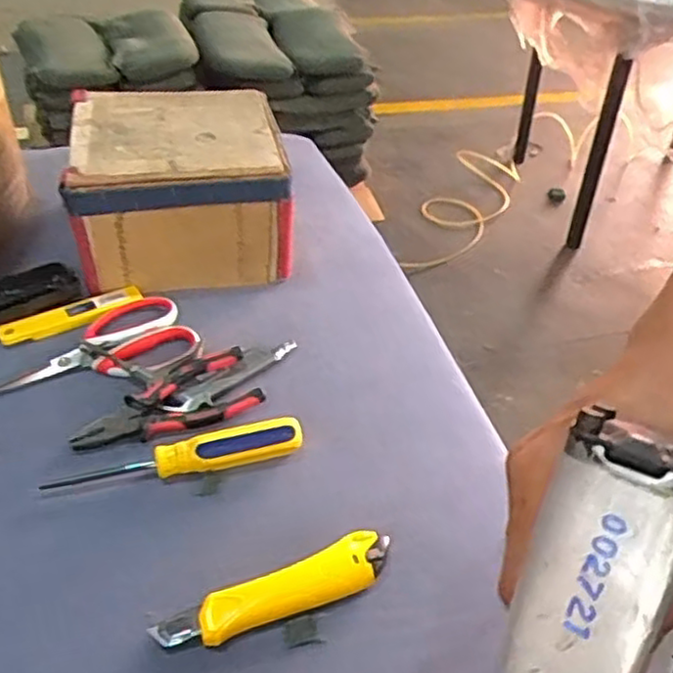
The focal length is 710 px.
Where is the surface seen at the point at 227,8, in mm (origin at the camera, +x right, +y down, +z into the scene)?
(-362, -1090, 2349)

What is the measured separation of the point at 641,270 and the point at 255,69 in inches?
51.36

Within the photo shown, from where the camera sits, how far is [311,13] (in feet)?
8.257

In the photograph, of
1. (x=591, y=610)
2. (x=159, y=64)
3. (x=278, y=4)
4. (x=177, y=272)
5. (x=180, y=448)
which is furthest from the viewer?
(x=278, y=4)

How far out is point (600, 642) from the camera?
205 mm

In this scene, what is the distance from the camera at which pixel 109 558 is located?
1.614ft

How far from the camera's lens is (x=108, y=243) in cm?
68.5

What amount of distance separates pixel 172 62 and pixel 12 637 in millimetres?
1845

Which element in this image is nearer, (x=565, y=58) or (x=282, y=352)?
(x=282, y=352)

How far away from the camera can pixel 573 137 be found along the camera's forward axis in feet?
8.928

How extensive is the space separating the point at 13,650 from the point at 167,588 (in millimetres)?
100

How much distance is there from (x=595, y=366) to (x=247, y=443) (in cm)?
145.8

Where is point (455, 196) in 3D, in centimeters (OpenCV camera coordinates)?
(40.9, -48.3, 243.4)

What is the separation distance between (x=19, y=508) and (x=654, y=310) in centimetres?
45.6

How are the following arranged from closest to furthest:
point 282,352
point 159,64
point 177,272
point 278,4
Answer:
point 282,352, point 177,272, point 159,64, point 278,4

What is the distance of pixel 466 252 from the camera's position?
218.6 cm

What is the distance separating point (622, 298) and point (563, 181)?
0.701 metres

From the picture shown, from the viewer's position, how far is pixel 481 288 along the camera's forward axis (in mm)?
2039

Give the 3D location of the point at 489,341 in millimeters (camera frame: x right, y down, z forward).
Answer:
(405, 14, 1870)

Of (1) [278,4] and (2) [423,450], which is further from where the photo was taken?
(1) [278,4]

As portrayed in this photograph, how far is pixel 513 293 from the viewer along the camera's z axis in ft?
6.629

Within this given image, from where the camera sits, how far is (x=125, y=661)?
43.7 centimetres

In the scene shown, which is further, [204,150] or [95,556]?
[204,150]
